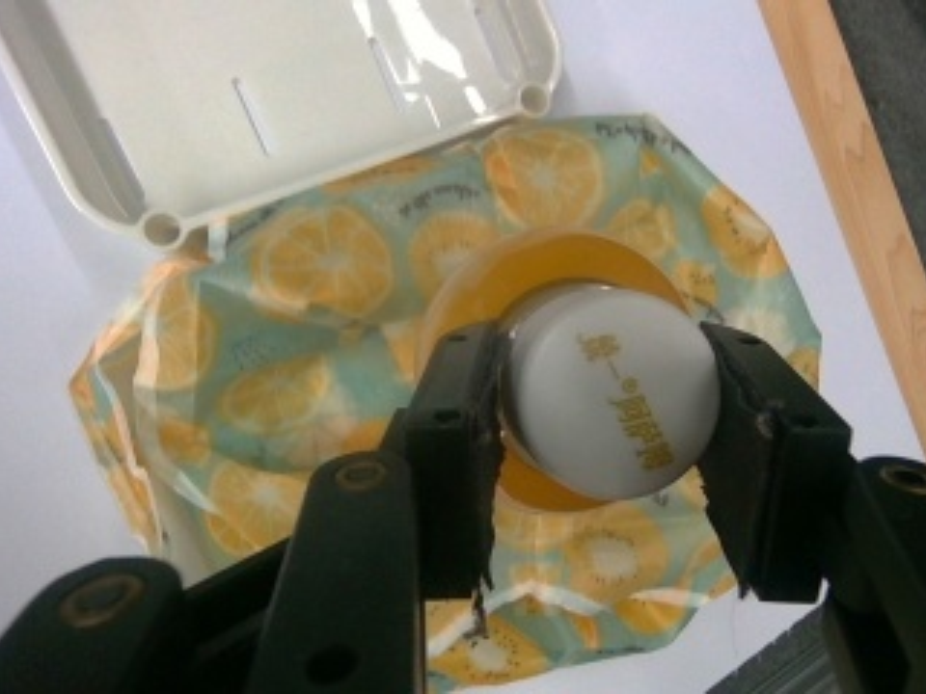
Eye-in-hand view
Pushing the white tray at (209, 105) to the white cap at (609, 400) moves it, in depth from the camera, closer
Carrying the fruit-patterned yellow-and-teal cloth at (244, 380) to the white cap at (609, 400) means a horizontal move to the right in the frame.
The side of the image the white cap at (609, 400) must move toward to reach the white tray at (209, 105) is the left.
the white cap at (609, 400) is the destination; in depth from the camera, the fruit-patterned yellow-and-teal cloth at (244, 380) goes closer
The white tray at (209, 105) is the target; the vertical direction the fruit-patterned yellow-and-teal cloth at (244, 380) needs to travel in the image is up.
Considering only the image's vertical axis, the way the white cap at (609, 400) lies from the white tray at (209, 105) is down.
